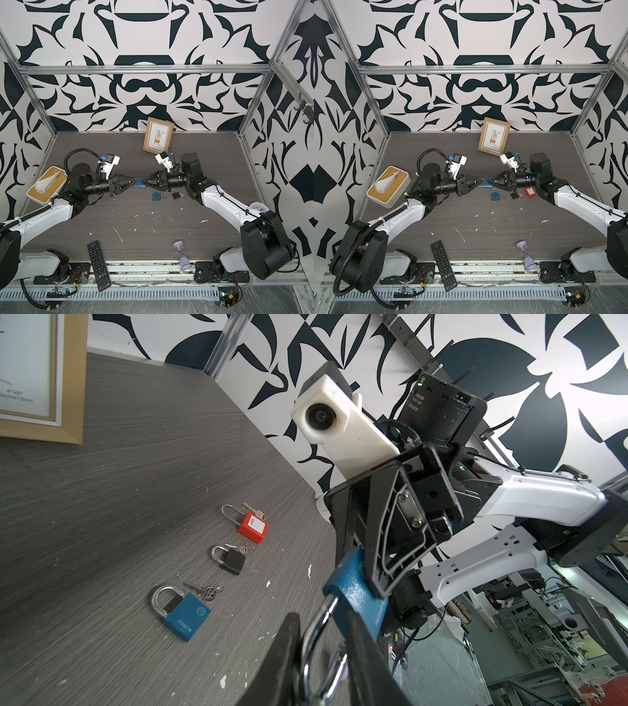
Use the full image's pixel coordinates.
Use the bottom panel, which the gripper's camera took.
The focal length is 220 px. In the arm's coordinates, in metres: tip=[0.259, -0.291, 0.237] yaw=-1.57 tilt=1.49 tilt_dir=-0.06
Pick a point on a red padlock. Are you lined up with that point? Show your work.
Red padlock: at (253, 528)
Going straight down, the gripper lands at: (319, 628)
Error right in the picture ≈ 0.012 m (measured parallel to the ground, though from here the point appears left of the landing spot)
Error up in the picture ≈ 0.253 m
Picture right, in the arm's axes = (cos(yaw), sin(yaw)) = (cos(-1.57), sin(-1.57)) = (0.001, -1.000)
Picture up, in the arm's axes = (-sin(yaw), cos(yaw)) = (1.000, 0.001)
Move = error right × picture right + error up × picture up = 0.012 × (0.001, -1.000) + 0.253 × (1.000, 0.001) = (0.253, -0.012) m
Target = tip + move = (0.259, -0.291) + (0.253, -0.012) = (0.512, -0.303) m
Distance to move = √(0.253² + (-0.012)²) = 0.253 m
Lined up (within 0.02 m)? 0.253 ≥ 0.02, so no
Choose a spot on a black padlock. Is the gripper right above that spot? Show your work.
Black padlock: at (233, 561)
Going straight down, the gripper lands at: (319, 628)
Error right in the picture ≈ 0.002 m
Error up in the picture ≈ 0.183 m
Picture right, in the arm's axes = (cos(yaw), sin(yaw)) = (cos(-1.57), sin(-1.57)) = (0.001, -1.000)
Picture up, in the arm's axes = (-sin(yaw), cos(yaw)) = (1.000, 0.001)
Move = error right × picture right + error up × picture up = 0.002 × (0.001, -1.000) + 0.183 × (1.000, 0.001) = (0.183, -0.002) m
Target = tip + move = (0.259, -0.291) + (0.183, -0.002) = (0.442, -0.293) m
Distance to move = √(0.183² + (-0.002)²) = 0.183 m
Lined up (within 0.02 m)? 0.183 ≥ 0.02, so no
